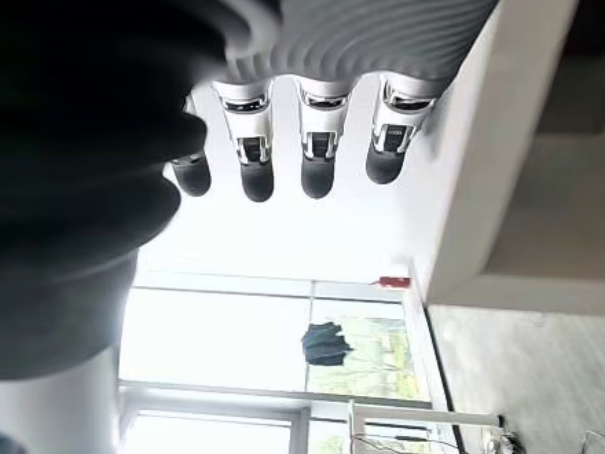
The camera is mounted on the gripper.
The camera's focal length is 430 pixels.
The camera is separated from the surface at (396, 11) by 8.5 centimeters.
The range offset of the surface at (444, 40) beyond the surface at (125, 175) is 3.5 centimeters.
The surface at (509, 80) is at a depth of 39.0 centimeters.
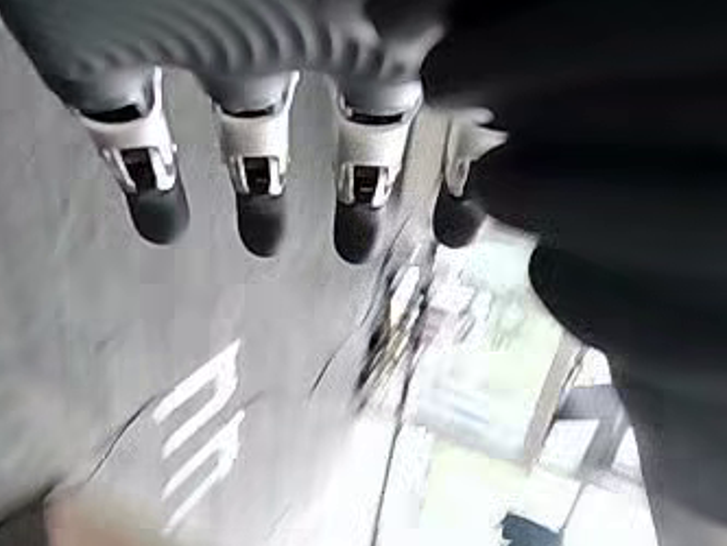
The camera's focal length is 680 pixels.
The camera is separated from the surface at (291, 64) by 9.7 centimeters.
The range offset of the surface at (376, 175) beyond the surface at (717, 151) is 12.0 centimeters.
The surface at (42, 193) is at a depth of 82.2 centimeters.
